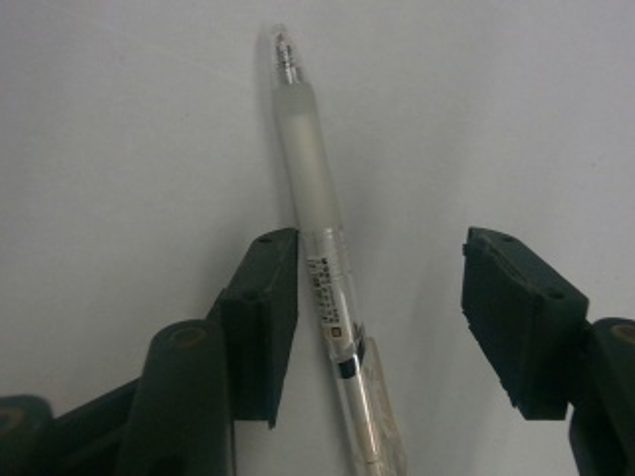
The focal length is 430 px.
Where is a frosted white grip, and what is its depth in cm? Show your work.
Position in the image: (310, 163)
Endpoints: (290, 86), (321, 226)
Size in pixels = sqrt((321 - 290)^2 + (226 - 86)^2) = 143 px
Physical size ≈ 3.8 cm
Distance = focal length * physical size / size in pixels = 430 * 3.8 / 143 = 11.4 cm
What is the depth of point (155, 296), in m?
0.11
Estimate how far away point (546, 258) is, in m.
0.16
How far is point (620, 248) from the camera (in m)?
0.17
